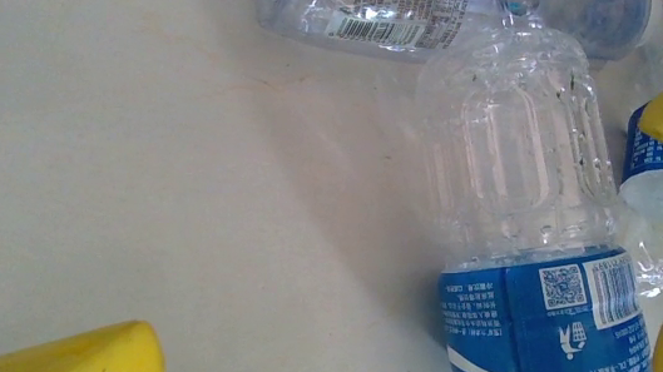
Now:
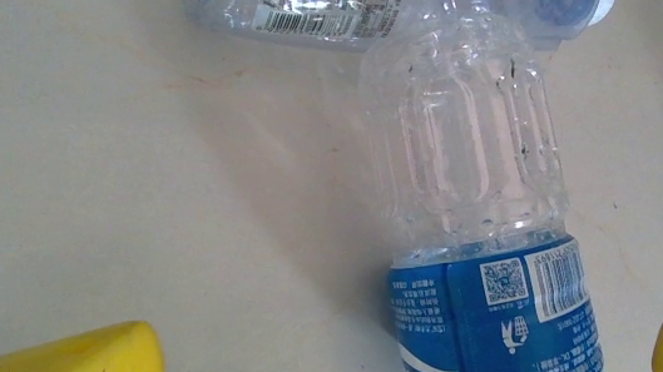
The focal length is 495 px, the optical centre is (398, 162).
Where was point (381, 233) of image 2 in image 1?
[430, 240]
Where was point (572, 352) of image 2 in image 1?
[628, 362]
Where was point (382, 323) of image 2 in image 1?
[429, 330]
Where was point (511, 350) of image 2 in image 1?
[569, 355]
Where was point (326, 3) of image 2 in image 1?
[396, 12]
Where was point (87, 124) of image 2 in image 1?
[163, 118]
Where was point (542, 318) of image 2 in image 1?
[599, 325]
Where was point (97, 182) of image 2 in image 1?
[170, 174]
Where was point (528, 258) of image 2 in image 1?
[586, 265]
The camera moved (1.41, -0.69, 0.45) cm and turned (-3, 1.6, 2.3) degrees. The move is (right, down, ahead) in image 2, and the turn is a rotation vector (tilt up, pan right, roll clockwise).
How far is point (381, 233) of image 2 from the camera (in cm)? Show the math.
Match in image 1: (430, 240)
Lens distortion: small
With the camera's turn undone = (430, 240) rotated by (3, -1.6, -2.3) degrees = (419, 212)
Parallax in x = 419 - 381 = 38 px
Pixels from centre = 419 - 398 = 21 px
Depth = (focal length · move right - pixels from centre · move ahead) / parallax = (495 · 1.41 - 21 · 0.45) / 38 = (697.95 - 9.45) / 38 = 688.5 / 38 = 18.1 cm
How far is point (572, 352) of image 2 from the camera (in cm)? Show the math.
Match in image 1: (628, 362)
Lens distortion: small
With the camera's turn undone = (628, 362) rotated by (3, -1.6, -2.3) degrees = (614, 321)
Parallax in x = 614 - 572 = 42 px
Pixels from centre = 614 - 398 = 216 px
Depth = (focal length · move right - pixels from centre · move ahead) / parallax = (495 · 1.41 - 216 · 0.45) / 42 = (697.95 - 97.2) / 42 = 600.75 / 42 = 14.3 cm
